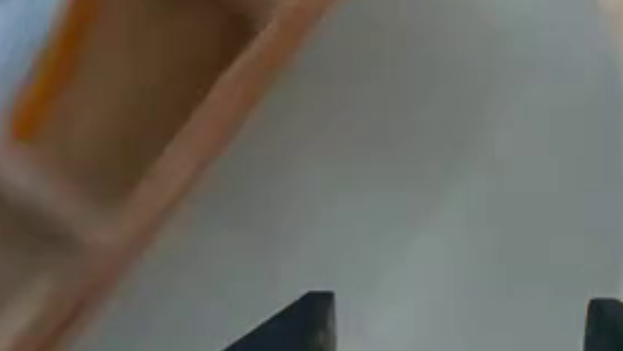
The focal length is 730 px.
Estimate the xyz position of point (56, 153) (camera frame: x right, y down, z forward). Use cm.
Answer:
(-6.9, -0.6, 20.9)

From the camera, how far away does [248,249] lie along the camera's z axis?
228 millimetres

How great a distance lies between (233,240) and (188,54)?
0.06m

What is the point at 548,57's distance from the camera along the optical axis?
10.60 inches

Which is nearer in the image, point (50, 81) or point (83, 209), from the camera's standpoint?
point (83, 209)

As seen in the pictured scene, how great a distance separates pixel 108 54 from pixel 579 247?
172mm

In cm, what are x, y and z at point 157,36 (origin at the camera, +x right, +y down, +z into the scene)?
(-4.4, -4.1, 22.4)

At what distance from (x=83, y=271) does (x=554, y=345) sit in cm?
16.1

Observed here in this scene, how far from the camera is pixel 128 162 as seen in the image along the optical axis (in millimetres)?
214

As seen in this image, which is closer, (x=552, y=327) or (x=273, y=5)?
(x=273, y=5)

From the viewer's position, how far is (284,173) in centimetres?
23.6

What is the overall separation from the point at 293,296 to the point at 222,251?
26mm

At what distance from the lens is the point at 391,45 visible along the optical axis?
25.4 cm

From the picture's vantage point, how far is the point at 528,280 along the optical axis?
0.815 feet

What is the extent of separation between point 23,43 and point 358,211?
0.11 m

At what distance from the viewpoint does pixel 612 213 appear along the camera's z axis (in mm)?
262

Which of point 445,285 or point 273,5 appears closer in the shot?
point 273,5

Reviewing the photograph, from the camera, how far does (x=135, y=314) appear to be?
0.22 metres

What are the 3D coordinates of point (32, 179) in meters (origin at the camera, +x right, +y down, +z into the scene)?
(-0.062, 0.001, 0.173)

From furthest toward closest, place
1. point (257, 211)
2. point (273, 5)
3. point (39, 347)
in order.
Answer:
1. point (257, 211)
2. point (273, 5)
3. point (39, 347)

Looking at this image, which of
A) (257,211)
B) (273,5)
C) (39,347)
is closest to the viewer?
(39,347)

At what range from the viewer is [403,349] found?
0.23 meters

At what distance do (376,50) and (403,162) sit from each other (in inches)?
1.58
